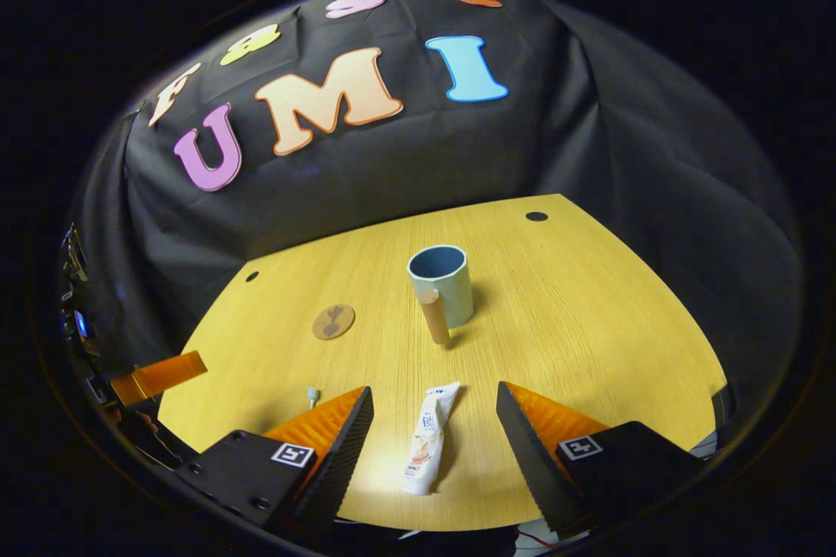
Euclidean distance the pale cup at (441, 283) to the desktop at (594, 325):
21 centimetres
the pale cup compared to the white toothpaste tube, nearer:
the white toothpaste tube
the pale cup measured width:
7 centimetres
